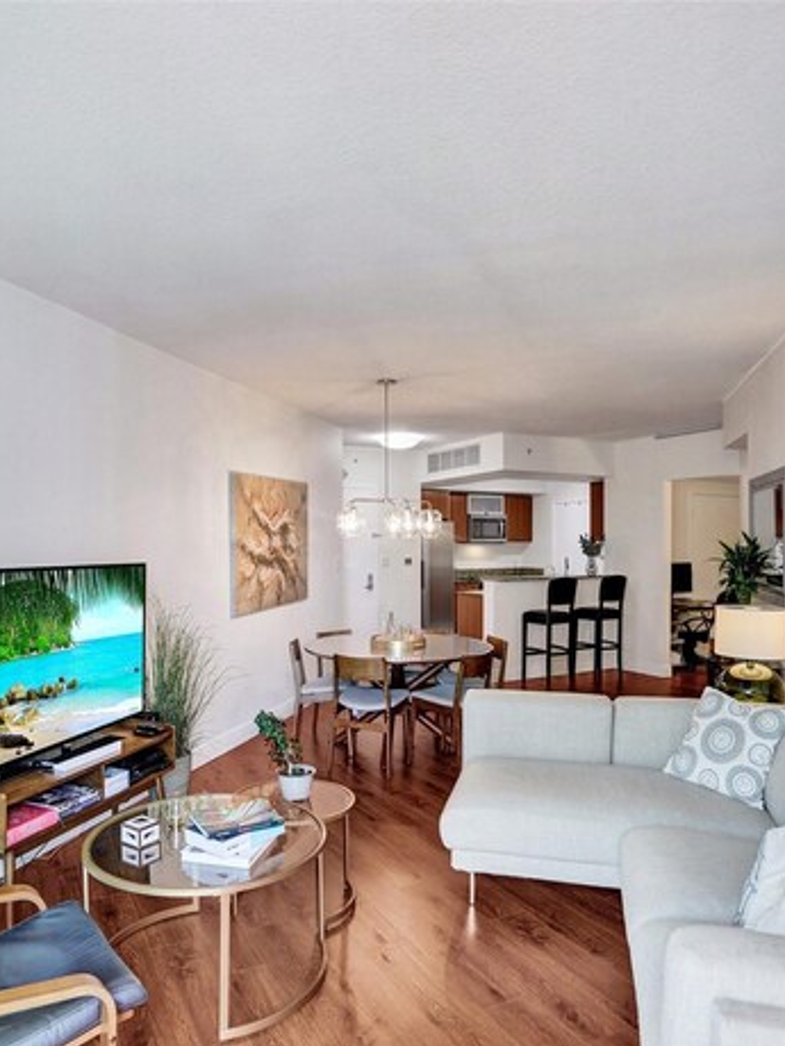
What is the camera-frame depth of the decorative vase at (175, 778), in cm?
391.6
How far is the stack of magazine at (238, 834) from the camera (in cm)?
252.1
